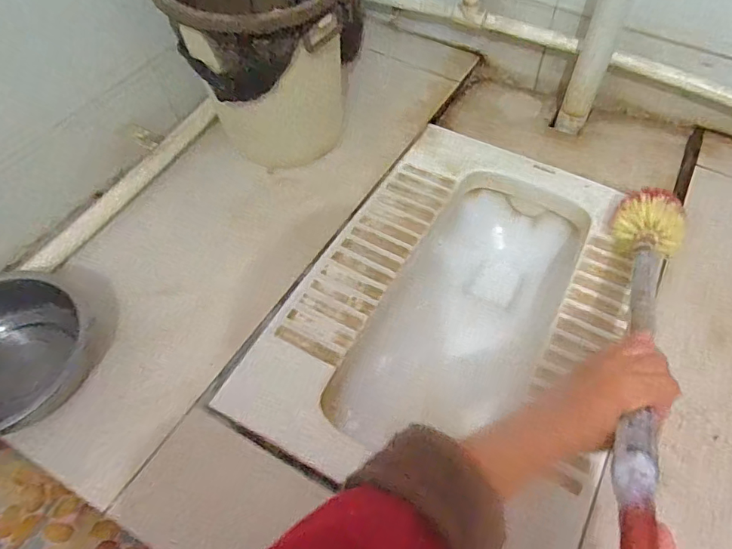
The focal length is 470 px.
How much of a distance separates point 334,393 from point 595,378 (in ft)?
0.930

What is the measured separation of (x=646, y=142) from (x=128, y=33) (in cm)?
80.3

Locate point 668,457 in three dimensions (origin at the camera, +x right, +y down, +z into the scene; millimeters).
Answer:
(326, 197, 475)

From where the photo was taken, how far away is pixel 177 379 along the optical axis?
567mm

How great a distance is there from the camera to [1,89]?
21.39 inches

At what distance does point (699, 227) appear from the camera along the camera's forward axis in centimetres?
63.4

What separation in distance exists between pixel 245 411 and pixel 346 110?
1.624 feet

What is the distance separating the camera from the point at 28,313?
63.0 centimetres

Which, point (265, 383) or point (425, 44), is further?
point (425, 44)

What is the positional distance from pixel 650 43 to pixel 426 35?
0.418m

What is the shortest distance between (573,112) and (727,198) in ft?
0.897

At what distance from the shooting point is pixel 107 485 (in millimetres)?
512

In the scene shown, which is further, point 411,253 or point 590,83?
point 590,83

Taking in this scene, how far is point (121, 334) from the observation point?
599 millimetres

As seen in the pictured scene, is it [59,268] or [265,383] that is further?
[59,268]

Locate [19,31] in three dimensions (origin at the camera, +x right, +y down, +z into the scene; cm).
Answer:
(-34.9, -24.9, 52.9)

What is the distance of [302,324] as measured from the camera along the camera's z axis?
0.596 meters

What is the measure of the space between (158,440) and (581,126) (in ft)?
2.588

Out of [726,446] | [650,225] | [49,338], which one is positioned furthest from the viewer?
[49,338]

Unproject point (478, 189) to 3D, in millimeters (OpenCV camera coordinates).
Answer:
(187, -139, 753)

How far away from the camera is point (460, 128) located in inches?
31.12

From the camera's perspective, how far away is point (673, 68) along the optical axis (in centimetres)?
69.3

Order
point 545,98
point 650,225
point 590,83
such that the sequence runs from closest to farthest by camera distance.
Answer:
point 650,225 < point 590,83 < point 545,98
